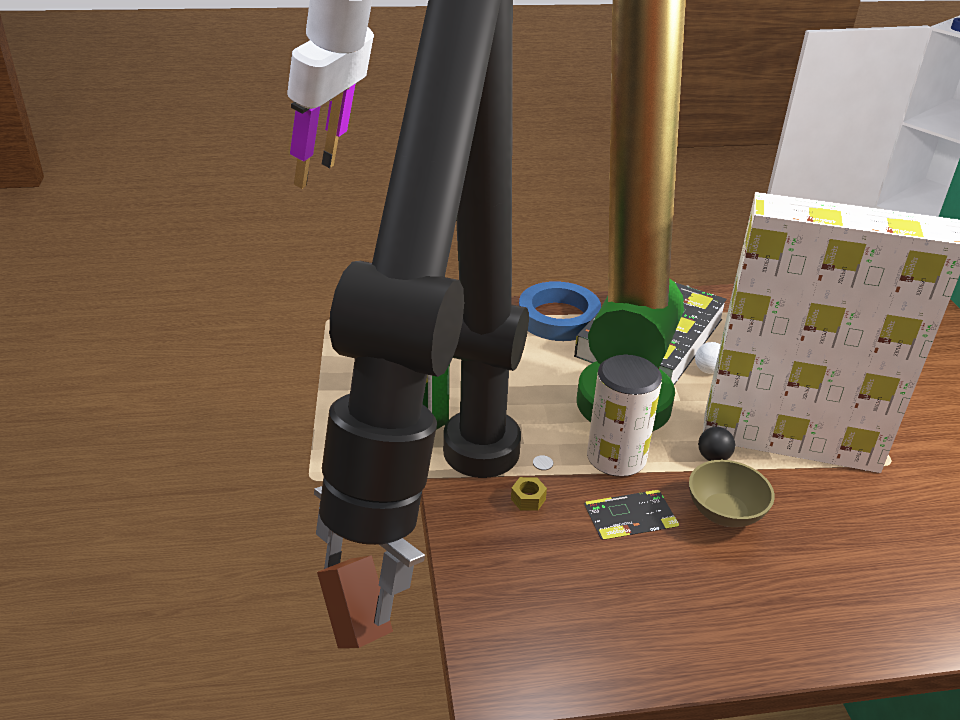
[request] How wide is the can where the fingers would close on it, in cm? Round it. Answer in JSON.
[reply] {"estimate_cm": 6}
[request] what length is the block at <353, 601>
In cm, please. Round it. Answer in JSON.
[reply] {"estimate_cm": 6}
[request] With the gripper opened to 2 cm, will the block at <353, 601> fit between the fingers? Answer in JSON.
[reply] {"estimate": false}
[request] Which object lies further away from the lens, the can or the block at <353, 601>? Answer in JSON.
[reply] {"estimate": "can"}
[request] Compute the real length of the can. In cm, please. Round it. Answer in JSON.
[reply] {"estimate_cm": 13}
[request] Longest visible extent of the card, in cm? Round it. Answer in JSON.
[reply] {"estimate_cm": 8}
